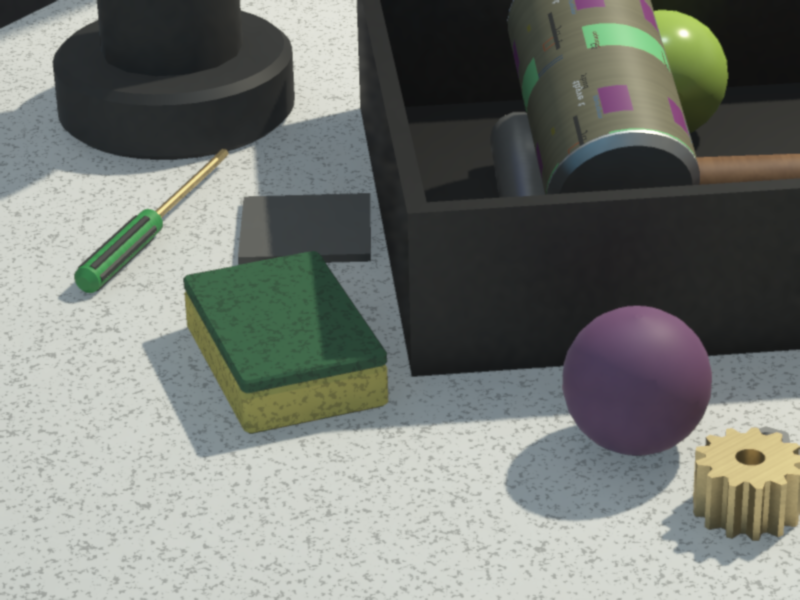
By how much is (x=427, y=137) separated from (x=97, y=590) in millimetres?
376

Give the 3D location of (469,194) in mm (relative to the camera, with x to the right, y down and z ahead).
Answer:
(32, -49, 1061)

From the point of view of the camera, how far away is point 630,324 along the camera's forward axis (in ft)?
2.79

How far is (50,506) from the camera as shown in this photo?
33.64 inches

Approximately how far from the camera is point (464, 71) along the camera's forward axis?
3.739 feet

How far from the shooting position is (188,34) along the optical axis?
109.9 cm

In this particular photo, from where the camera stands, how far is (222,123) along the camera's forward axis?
1.10m

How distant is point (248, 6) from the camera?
1273mm

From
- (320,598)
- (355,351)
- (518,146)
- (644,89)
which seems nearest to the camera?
(320,598)

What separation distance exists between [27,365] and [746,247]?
298mm

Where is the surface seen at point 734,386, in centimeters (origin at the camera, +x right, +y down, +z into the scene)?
(13.4, 3.5, 91.7)

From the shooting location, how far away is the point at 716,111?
113.3cm

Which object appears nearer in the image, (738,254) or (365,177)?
(738,254)

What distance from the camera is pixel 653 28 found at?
101.1cm

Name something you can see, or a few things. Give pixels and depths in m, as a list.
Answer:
- can (600,96): 0.963 m
- gear (747,483): 0.818 m

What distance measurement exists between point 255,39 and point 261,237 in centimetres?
15.6

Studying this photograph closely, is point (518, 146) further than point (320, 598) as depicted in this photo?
Yes

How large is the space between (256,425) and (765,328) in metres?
0.21
